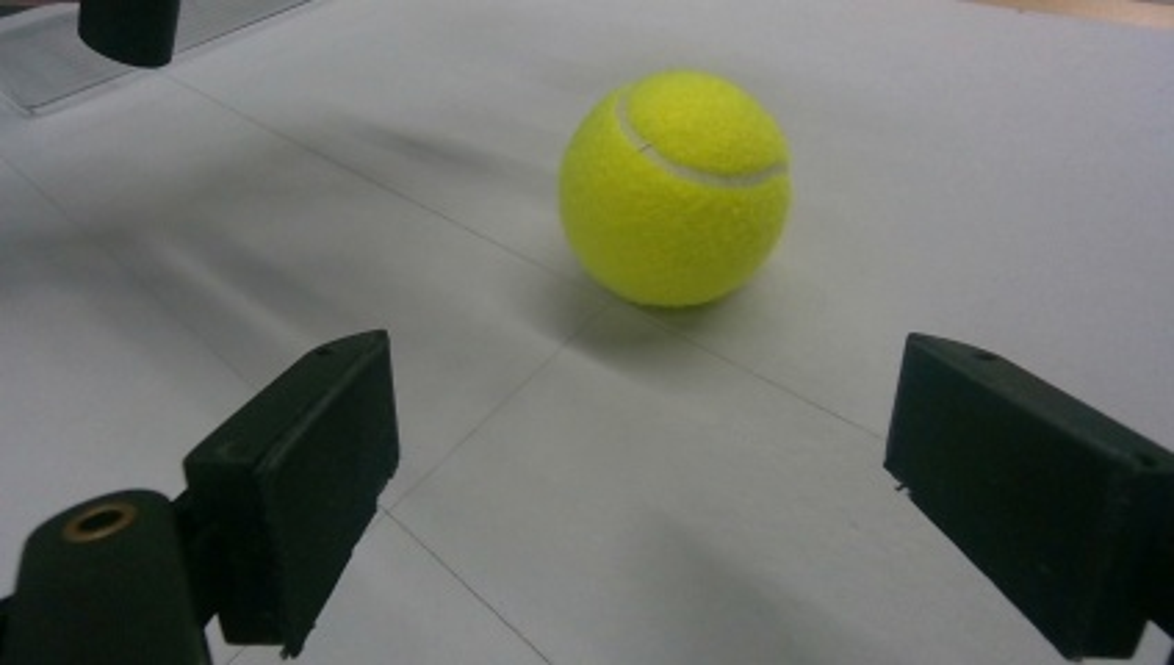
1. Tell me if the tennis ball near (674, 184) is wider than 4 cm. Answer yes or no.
yes
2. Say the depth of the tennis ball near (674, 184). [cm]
Approximately 14.8 cm.
